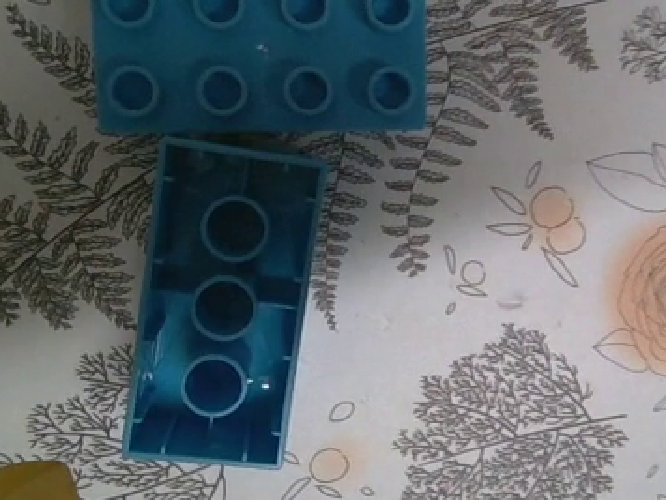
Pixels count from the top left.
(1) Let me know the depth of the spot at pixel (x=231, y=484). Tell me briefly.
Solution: I'd estimate 0.178m.
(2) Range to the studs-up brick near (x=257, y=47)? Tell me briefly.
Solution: Looks like 0.141m.
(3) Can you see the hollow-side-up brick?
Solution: yes
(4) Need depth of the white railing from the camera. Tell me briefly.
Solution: I'd need a view that shows the white railing, and this one doesn't.
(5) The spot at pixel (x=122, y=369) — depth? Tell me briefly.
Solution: Close to 0.172m.
